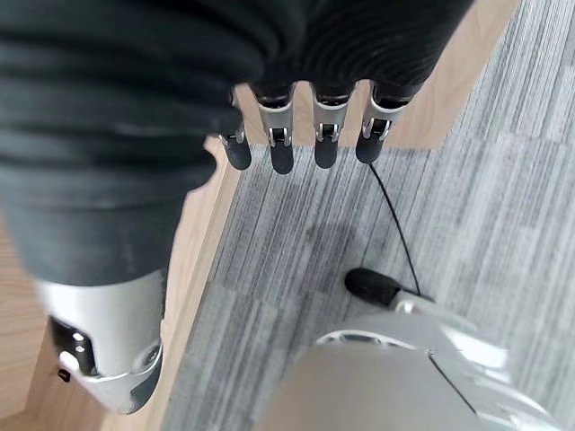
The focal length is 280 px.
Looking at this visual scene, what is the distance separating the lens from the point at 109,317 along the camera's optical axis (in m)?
0.063

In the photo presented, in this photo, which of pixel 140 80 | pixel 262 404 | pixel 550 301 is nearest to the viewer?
pixel 140 80

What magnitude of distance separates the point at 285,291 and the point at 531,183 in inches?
18.73

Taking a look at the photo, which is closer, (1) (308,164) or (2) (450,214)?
(2) (450,214)

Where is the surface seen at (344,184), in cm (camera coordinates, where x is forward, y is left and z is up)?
(56.3, -14.3, 9.0)

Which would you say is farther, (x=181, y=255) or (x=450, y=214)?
(x=181, y=255)

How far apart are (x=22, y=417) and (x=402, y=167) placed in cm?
92.0

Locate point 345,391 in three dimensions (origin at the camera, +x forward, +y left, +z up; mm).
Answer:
(156, -40, -89)

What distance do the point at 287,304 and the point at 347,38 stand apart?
21.51 inches

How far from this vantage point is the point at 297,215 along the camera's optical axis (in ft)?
1.912

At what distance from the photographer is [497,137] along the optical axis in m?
0.501

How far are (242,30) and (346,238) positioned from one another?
0.525 metres

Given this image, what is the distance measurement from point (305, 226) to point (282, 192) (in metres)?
0.088

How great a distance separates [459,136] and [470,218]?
15.0cm

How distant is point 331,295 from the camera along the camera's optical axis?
552mm

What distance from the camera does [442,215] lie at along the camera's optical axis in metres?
0.514

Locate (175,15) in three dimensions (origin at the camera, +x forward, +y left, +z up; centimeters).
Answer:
(4.6, 1.6, 3.5)

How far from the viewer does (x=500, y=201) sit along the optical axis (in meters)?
0.493

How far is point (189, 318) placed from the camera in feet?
1.986

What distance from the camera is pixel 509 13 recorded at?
0.718 feet

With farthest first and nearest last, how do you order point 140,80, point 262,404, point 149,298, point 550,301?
point 262,404 → point 550,301 → point 149,298 → point 140,80

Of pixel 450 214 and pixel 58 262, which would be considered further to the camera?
pixel 450 214

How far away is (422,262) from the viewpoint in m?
0.516
